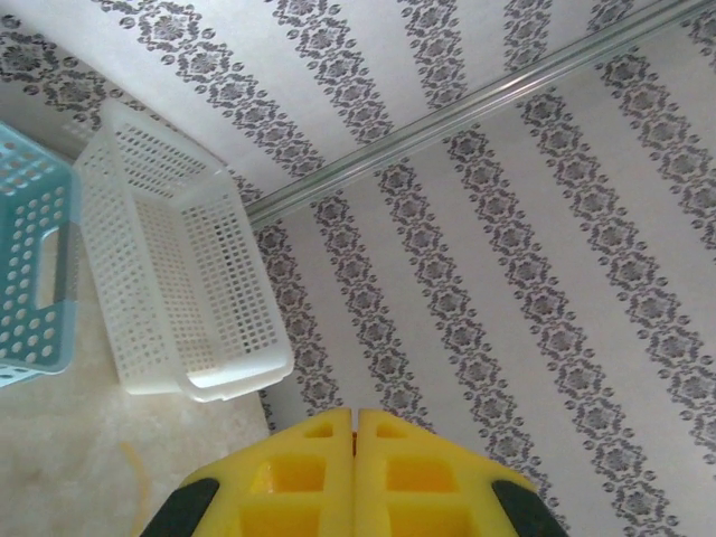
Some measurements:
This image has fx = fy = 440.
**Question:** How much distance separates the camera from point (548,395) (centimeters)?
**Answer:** ~66.1cm

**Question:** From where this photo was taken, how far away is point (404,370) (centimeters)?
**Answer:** ~73.6cm

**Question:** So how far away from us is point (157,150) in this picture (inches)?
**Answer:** ~22.8in

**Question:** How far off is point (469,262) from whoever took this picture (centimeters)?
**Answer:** ~73.2cm

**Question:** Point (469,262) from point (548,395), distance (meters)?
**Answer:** ~0.238m

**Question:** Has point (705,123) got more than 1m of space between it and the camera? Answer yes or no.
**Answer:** no

